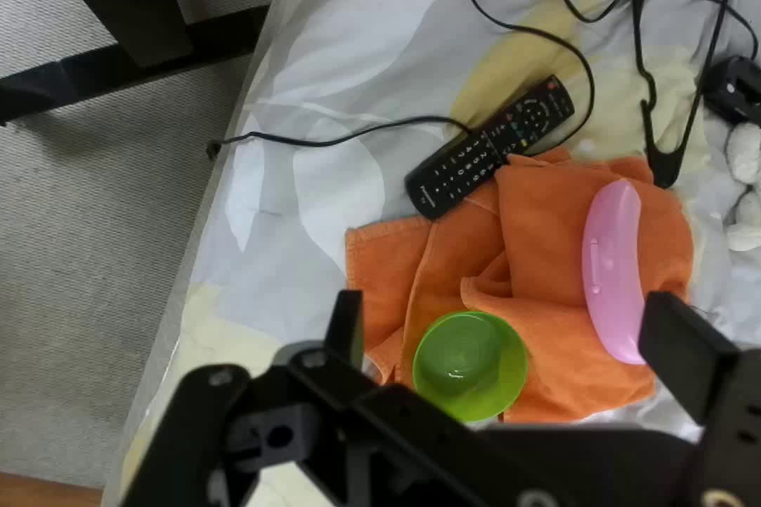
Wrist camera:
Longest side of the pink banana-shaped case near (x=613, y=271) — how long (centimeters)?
Approx. 18 cm.
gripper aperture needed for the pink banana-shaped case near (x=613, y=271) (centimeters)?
Approx. 5 cm.
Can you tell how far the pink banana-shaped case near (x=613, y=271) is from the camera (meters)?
Approx. 0.48 m.
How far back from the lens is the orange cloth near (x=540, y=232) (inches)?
Approx. 21 in.
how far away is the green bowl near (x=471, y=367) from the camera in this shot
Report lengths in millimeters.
Approx. 578 mm.
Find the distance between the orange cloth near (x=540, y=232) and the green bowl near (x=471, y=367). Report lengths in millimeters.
Approx. 171 mm.
